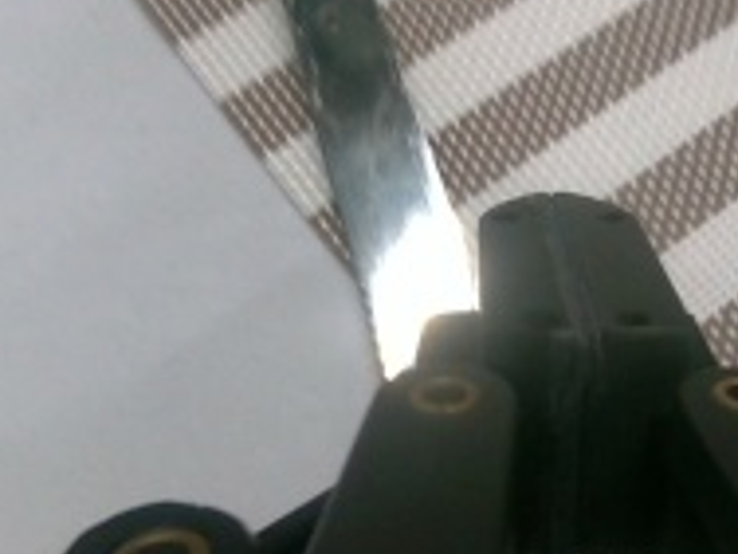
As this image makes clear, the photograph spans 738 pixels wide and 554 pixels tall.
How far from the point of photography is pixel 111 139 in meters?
0.130

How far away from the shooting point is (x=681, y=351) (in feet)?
0.260

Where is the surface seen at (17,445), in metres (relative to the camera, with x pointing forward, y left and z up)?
(0.116, 0.045, -0.022)

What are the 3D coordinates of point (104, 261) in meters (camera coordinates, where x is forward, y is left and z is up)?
(0.123, 0.036, 0.002)

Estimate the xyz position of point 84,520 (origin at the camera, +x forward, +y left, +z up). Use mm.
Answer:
(112, 36, -31)

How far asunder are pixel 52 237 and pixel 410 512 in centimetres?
8.0

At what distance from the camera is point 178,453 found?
11.4cm

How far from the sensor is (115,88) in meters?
0.132

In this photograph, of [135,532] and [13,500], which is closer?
[135,532]

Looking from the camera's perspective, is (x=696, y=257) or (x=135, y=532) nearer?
(x=135, y=532)

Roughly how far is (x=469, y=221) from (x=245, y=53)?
4.2 centimetres

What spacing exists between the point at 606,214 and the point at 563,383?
2.9 cm

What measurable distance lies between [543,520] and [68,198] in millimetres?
81

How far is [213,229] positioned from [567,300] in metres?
0.056

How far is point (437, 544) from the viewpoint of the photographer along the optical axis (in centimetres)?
6.0

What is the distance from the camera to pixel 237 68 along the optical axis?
13.1 centimetres

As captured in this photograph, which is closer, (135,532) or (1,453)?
(135,532)

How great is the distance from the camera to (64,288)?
0.123m

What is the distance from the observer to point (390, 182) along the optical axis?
0.400 ft

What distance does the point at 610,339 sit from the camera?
8.0cm

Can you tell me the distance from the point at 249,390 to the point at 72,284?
2.9 centimetres
